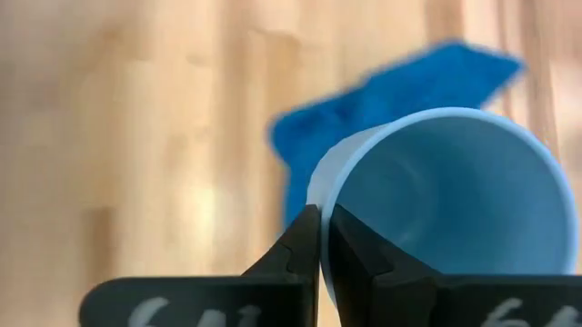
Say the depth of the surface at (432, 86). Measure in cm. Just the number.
27.2

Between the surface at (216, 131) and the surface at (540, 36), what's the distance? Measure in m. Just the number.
0.344

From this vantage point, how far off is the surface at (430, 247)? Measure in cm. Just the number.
15.0

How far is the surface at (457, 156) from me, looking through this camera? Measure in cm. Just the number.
13.3

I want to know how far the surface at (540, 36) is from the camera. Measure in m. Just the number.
0.299

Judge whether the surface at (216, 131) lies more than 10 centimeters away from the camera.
yes

